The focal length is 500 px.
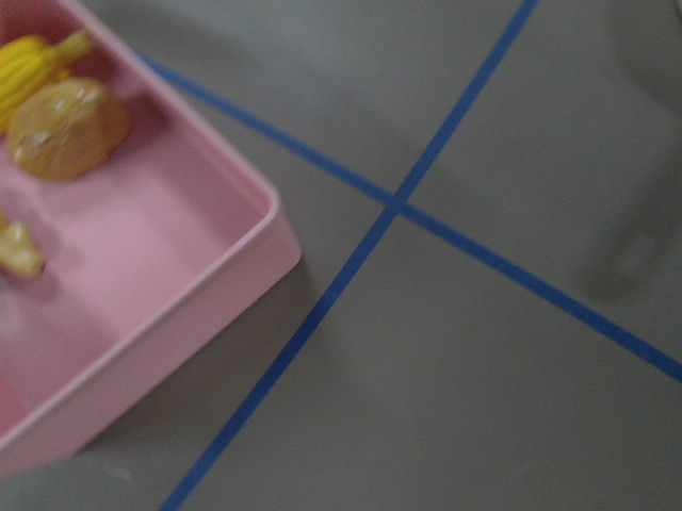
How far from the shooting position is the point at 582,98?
0.343 meters

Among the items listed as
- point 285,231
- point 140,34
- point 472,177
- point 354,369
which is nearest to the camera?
point 285,231

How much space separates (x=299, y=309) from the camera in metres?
0.332

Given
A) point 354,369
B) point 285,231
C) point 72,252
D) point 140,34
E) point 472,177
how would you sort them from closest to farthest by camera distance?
1. point 285,231
2. point 354,369
3. point 472,177
4. point 72,252
5. point 140,34

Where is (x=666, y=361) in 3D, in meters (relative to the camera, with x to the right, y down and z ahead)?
(0.192, 0.061, 0.292)

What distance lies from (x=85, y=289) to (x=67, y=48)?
176 mm

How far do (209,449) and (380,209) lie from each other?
19.4cm

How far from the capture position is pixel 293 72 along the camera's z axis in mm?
379

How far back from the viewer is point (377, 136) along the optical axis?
356 millimetres

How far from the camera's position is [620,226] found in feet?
1.038

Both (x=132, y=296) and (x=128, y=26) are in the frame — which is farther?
(x=128, y=26)

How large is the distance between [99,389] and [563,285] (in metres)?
0.274

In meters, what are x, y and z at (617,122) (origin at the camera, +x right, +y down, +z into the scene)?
(0.187, -0.092, 0.335)

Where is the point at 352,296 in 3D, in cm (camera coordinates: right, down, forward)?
(0.7, 2.5, 32.9)

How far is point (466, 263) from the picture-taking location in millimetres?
324

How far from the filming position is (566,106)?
0.343 meters

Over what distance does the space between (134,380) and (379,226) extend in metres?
0.179

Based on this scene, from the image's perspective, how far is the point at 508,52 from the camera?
360 mm

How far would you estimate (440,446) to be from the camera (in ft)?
0.979

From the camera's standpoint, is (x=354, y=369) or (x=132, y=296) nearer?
(x=354, y=369)

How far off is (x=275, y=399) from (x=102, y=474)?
0.123m

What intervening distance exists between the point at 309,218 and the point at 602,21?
25.5cm
